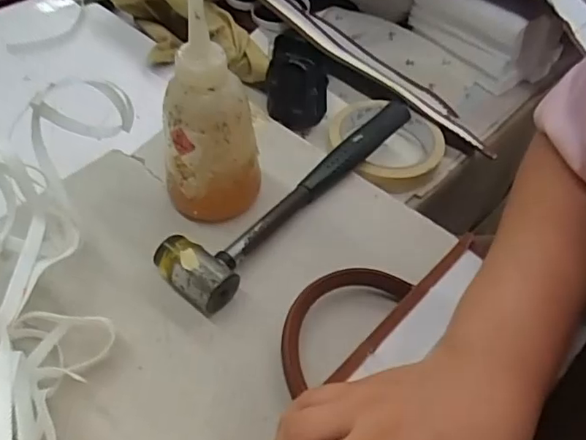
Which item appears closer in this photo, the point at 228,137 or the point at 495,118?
the point at 228,137

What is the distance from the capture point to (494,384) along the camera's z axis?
26.6cm

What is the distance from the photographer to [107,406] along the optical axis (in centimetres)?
31.4

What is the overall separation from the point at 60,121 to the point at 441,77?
35.5cm

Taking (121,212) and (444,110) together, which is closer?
(121,212)

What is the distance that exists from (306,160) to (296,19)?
7.50 inches

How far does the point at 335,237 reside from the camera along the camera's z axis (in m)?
0.387

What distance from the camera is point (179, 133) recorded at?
33.9cm

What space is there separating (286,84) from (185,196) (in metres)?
0.187

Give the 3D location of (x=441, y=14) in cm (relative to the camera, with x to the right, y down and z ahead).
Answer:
(13.9, -19.2, 51.9)

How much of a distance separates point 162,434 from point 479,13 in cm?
43.6

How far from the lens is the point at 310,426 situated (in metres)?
0.267

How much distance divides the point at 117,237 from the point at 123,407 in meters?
0.124

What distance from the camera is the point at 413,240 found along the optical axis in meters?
0.387

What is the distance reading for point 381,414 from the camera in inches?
10.45

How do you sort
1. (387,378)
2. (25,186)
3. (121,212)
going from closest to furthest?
(387,378) < (25,186) < (121,212)

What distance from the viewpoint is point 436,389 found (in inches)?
10.62

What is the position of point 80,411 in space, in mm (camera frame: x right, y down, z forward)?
(-119, 107, 310)

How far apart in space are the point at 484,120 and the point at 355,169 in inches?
6.44

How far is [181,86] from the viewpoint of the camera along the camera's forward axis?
1.071 feet

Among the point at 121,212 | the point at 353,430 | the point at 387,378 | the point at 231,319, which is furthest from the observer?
the point at 121,212

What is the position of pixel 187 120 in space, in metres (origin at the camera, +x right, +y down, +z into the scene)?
(-0.063, -0.059, 0.332)

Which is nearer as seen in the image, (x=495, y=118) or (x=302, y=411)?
(x=302, y=411)
